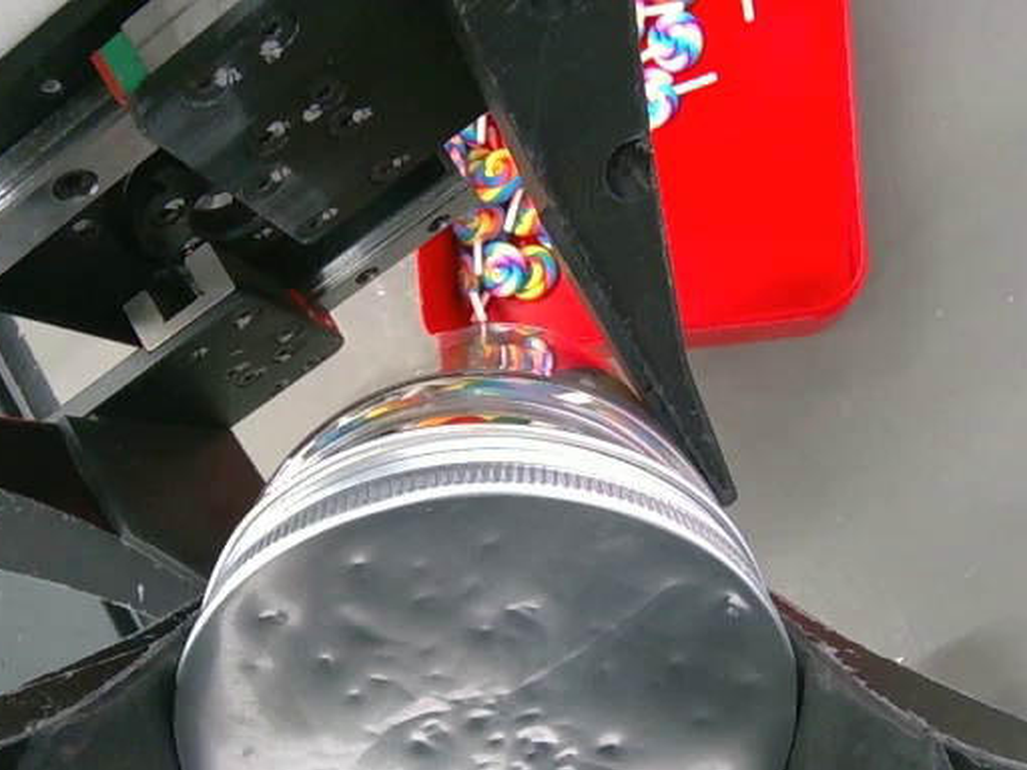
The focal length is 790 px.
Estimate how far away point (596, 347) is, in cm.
35.1
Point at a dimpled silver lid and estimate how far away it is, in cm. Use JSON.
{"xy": [486, 680], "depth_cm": 10.0}
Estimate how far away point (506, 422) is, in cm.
10.5
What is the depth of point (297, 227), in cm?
12.9
